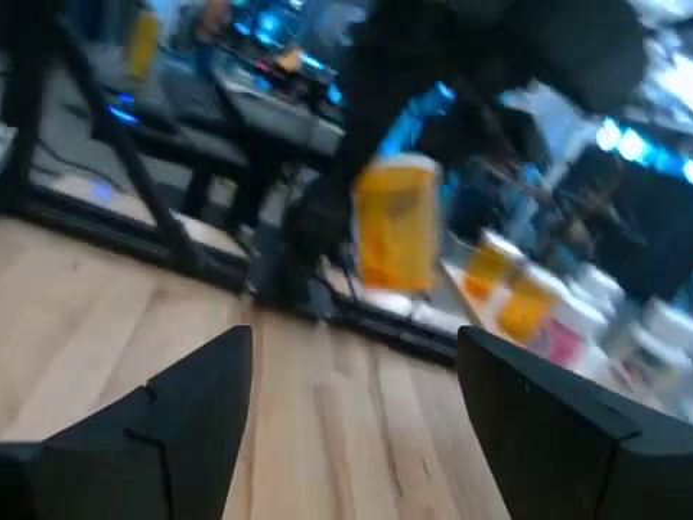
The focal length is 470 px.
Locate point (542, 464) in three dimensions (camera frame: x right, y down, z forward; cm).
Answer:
(3.1, 3.2, 7.6)

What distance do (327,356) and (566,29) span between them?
442 mm

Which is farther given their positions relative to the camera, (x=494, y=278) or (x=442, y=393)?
(x=442, y=393)

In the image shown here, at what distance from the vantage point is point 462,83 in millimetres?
262

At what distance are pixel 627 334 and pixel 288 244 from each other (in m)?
0.389

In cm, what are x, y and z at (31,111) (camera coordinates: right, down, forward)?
(-34.2, -16.0, 48.2)

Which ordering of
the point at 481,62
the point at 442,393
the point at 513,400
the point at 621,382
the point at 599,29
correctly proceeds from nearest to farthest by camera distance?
the point at 513,400
the point at 599,29
the point at 481,62
the point at 621,382
the point at 442,393

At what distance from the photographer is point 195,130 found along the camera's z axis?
0.921 metres

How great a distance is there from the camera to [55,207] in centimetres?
55.7

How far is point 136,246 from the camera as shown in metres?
0.565

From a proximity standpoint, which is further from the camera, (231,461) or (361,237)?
(361,237)

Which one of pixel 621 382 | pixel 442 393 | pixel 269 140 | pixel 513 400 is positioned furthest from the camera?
pixel 269 140

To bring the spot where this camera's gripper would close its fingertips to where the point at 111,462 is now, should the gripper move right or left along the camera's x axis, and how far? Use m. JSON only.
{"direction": "left", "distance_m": 0.027}

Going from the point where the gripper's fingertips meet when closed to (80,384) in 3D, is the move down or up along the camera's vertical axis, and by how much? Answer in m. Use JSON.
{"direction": "down", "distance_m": 0.085}

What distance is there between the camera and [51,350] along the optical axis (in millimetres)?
390

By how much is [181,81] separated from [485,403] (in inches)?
48.69

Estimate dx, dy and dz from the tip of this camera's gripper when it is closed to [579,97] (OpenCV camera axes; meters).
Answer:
(0.106, -0.096, 0.118)

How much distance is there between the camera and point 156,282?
548mm

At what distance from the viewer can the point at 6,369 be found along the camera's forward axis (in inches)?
13.90

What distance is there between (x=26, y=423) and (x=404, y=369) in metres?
0.443

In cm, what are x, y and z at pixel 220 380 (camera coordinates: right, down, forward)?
(-2.1, 2.0, 7.7)

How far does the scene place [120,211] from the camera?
638mm

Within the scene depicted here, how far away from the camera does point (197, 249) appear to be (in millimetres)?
591

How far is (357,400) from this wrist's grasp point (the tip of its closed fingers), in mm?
442

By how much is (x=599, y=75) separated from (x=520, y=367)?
0.625 ft

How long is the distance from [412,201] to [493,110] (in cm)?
8.1
